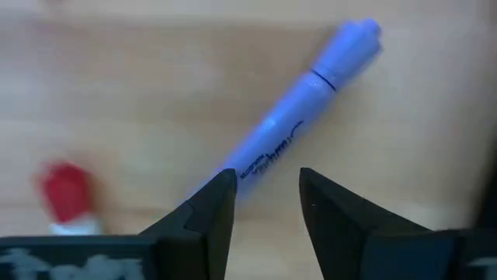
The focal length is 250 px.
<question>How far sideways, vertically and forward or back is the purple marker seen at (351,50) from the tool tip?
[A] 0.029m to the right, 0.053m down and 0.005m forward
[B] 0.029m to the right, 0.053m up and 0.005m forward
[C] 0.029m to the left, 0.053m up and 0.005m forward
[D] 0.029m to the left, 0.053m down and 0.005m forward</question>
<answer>[B] 0.029m to the right, 0.053m up and 0.005m forward</answer>
